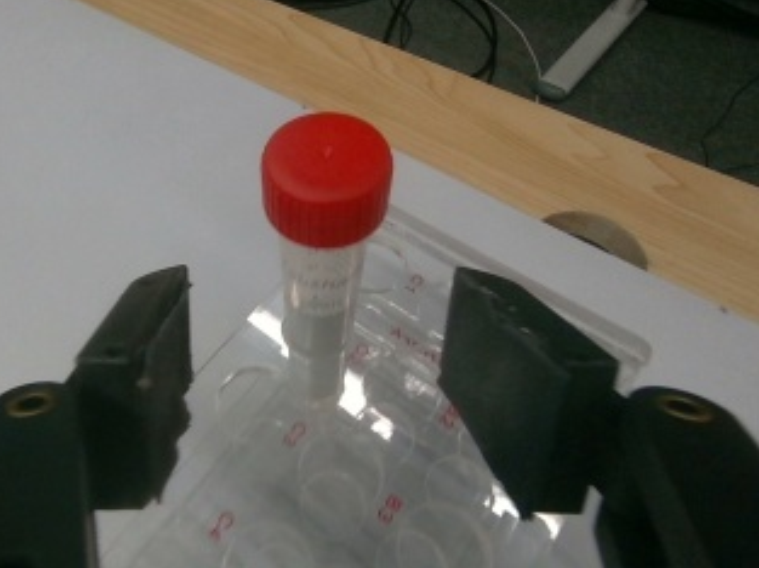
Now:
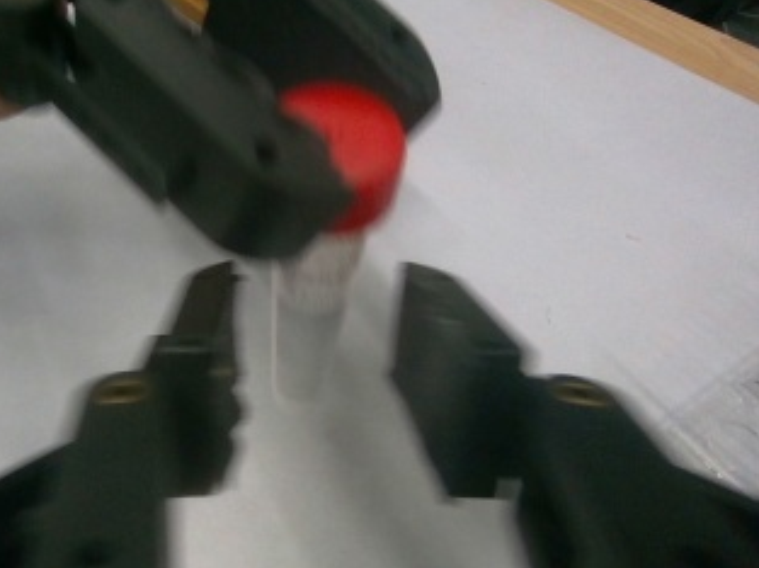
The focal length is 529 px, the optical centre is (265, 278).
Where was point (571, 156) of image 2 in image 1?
[75, 220]
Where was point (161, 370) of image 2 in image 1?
on the gripper
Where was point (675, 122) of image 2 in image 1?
[200, 141]
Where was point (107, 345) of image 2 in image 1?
out of view
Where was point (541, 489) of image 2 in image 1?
on the gripper
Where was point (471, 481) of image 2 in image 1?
on the gripper
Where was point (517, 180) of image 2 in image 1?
[4, 273]
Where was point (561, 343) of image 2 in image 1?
hidden
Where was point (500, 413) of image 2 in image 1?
on the gripper
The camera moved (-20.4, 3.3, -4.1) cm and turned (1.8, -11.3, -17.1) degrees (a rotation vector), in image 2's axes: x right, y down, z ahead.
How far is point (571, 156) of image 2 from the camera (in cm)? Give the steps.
Same point in image 1: (75, 220)
Lens distortion: small
Without the rotation = (75, 220) rotated by (-1.8, 11.3, 17.1) degrees = (207, 203)
Shift in x = 207 - 571 = -364 px
Pixels from centre = 207 - 265 = -58 px
Depth = (focal length * move right - pixels from centre * move ahead) / shift = (529 * (-20.4) - (-58) * (-4.1)) / (-364) = (-10791.6 - 237.8) / (-364) = -11029.4 / (-364) = 30.3 cm
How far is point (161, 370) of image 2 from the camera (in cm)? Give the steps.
Same point in image 1: it moves with the camera, so can't triangulate
Depth by eye: about 8.1 cm
